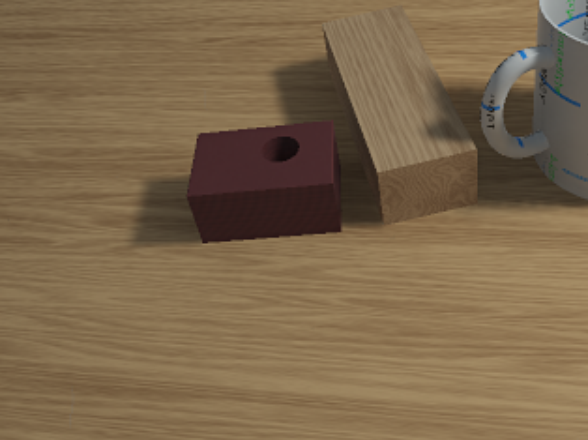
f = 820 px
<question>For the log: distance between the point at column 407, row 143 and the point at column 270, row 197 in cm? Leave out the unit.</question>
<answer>7</answer>
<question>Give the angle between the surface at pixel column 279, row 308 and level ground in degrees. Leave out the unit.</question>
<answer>0</answer>
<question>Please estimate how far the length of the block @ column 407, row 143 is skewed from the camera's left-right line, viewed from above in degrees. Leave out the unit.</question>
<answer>80</answer>
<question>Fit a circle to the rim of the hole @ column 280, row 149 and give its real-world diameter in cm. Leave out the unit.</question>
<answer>2</answer>
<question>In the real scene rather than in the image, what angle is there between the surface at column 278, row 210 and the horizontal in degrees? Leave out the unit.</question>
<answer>90</answer>
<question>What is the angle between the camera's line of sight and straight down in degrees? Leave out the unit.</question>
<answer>44</answer>
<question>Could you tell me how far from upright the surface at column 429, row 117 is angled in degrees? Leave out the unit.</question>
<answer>90</answer>
